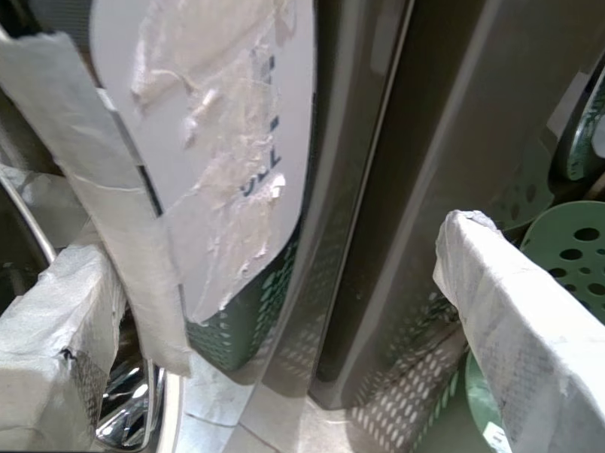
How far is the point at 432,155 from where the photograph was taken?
24.4cm

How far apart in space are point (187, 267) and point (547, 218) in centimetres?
44.5

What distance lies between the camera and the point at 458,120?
0.23 m

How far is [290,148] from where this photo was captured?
117mm

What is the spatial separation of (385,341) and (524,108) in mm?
247

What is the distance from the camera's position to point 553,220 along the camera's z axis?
1.540ft

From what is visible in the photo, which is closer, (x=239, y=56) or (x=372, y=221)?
(x=239, y=56)

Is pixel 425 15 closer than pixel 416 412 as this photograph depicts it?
Yes

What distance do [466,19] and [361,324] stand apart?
0.25 metres

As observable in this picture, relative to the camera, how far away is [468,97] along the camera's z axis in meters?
0.22

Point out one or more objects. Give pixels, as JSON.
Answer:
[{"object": "tape strip", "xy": [103, 215]}, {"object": "torn white sticker", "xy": [217, 141]}]

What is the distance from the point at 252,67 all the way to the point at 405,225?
0.21 metres

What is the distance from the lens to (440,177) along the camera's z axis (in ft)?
0.86

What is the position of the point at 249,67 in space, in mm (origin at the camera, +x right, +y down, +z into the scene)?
(-10, -29, 89)

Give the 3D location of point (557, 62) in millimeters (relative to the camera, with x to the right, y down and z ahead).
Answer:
(110, -71, 229)

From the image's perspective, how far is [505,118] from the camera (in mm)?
244

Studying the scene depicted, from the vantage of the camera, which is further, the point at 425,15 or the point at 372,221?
the point at 372,221

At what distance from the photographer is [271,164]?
0.368 feet
